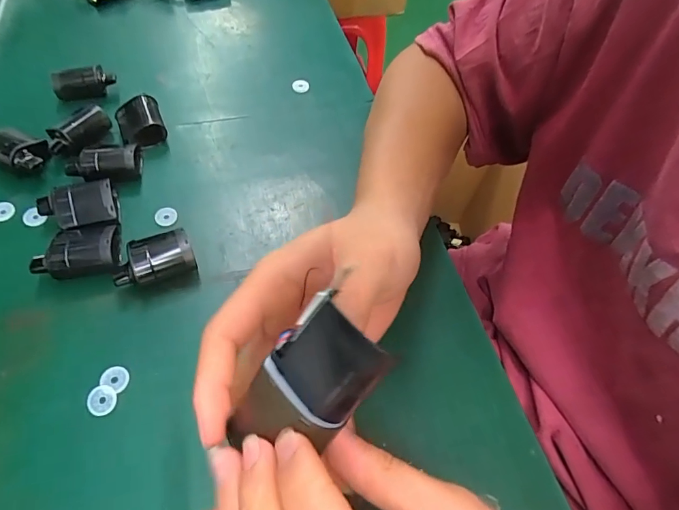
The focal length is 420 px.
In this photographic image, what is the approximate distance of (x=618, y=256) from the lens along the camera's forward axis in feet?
0.921

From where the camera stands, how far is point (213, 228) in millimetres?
321

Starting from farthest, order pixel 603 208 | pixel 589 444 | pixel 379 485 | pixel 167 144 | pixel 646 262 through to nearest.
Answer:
pixel 167 144
pixel 589 444
pixel 603 208
pixel 646 262
pixel 379 485

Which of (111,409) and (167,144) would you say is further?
(167,144)

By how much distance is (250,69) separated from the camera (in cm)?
43.6

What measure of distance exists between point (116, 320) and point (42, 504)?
10.7 cm

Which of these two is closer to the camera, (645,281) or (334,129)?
(645,281)

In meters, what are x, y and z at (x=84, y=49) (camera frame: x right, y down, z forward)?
(-0.267, -0.214, 0.418)

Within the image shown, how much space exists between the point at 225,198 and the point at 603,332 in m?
0.289

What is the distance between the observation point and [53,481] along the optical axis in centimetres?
21.7

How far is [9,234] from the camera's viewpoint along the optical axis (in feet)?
1.001

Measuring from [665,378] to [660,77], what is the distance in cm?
16.3

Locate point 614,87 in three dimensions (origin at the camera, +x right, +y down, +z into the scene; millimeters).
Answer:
(152, -93, 248)

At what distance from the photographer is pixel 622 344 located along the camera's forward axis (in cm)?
27.7

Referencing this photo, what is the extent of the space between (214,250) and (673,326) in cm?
28.2

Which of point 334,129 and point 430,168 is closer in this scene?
point 430,168

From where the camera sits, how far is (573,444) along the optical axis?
0.314m

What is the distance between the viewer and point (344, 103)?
1.383ft

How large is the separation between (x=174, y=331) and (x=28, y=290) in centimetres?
11.1

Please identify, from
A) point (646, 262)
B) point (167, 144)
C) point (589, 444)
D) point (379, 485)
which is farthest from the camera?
point (167, 144)

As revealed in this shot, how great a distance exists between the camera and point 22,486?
0.699ft

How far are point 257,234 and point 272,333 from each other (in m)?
0.137

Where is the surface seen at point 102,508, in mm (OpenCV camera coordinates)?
(-127, 135, 215)
